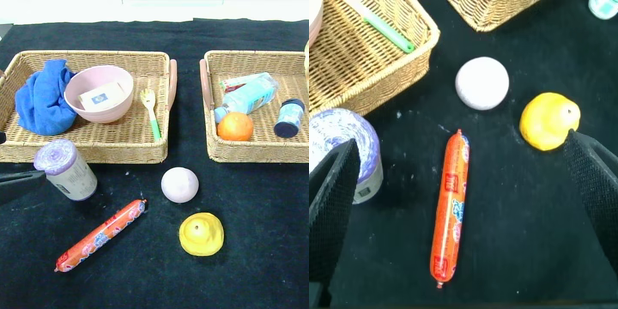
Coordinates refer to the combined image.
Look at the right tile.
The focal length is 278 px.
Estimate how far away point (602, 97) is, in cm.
42.3
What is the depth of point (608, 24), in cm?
46.7
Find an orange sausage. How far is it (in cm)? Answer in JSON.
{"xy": [451, 206], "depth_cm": 30.2}
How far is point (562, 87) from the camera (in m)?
0.412
